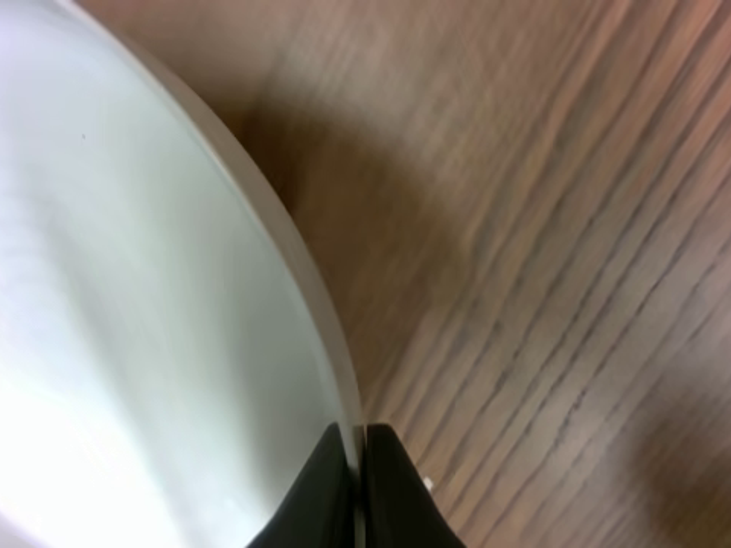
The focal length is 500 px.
the camera and the surface at x=648, y=230 less than 10cm apart? Answer yes or no.
no

What's the distance from my viewpoint to the surface at x=625, y=440?
~18.5cm

Give me the depth of the surface at x=227, y=73.
~17.2cm

Give the 3D distance separating the surface at x=227, y=73 and the surface at x=398, y=238.
~8.4cm

